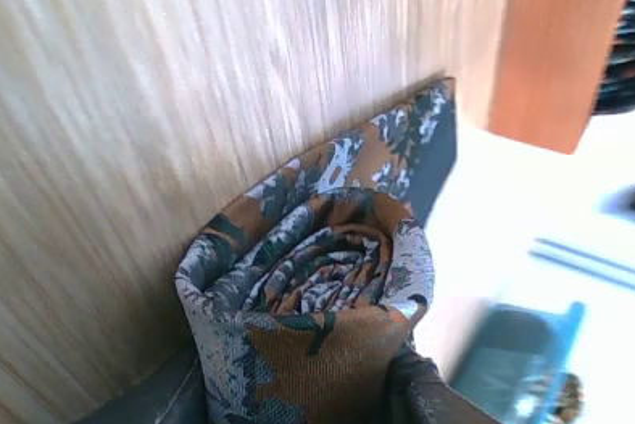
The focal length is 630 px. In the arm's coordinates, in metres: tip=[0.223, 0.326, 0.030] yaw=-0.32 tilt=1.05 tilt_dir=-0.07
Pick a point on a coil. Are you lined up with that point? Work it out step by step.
Coil: at (310, 261)
Where the gripper would land if lowered vertically: (224, 314)
Gap right in the image ~ 0.010 m
Gap up in the image ~ 0.019 m
Image right, in the arm's axes = (cos(yaw), sin(yaw)) = (cos(-0.32), sin(-0.32)) = (0.949, -0.315)
Image up, in the arm's axes = (-sin(yaw), cos(yaw)) = (0.315, 0.949)
Move = gap right * image right + gap up * image up = 0.010 * (0.949, -0.315) + 0.019 * (0.315, 0.949) = (0.015, 0.015) m
Goal = tip + move = (0.223, 0.326) + (0.015, 0.015) = (0.238, 0.341) m
Distance to move = sqrt(0.015**2 + 0.015**2) = 0.021 m
Lined up (within 0.02 m)? 0.021 >= 0.02, so no
